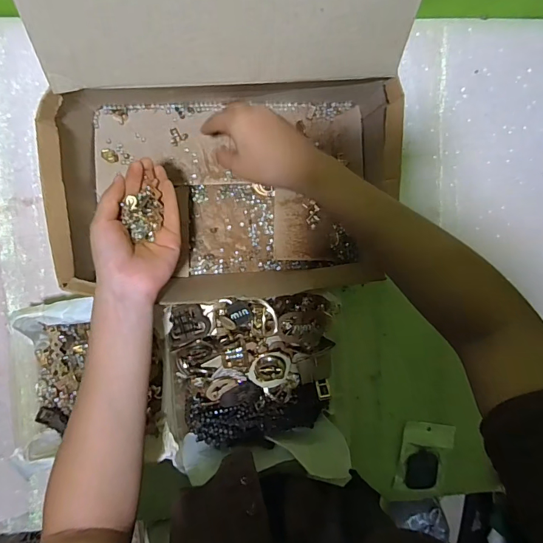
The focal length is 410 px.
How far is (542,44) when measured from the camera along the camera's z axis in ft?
1.64

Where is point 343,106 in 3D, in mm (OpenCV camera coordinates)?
(86, -197, 494)

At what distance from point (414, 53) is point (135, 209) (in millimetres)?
376

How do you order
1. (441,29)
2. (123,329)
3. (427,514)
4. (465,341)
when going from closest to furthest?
1. (465,341)
2. (123,329)
3. (441,29)
4. (427,514)

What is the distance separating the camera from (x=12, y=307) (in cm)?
48.4

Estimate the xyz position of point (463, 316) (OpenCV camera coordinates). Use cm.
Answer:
(14.5, 3.4, 31.3)

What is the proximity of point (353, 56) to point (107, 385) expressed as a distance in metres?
0.36

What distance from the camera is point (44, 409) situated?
0.46m

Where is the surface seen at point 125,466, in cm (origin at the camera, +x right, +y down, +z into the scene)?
(-12.1, 16.1, 34.3)

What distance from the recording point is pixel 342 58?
1.215 feet

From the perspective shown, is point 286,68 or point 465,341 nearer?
point 465,341

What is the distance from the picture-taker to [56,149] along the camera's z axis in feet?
1.27

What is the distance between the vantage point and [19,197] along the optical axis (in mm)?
483

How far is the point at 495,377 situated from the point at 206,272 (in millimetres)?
320

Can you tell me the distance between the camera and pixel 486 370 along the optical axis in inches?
11.98

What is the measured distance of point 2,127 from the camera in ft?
1.55

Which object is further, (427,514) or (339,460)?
(427,514)

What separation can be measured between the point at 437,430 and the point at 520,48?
48.3 cm

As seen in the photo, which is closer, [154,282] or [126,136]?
[154,282]

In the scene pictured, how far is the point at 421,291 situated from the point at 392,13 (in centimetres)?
23.0

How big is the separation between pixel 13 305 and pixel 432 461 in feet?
1.81

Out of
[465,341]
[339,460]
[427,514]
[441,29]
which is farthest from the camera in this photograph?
[427,514]

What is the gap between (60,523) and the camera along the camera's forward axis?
319 mm
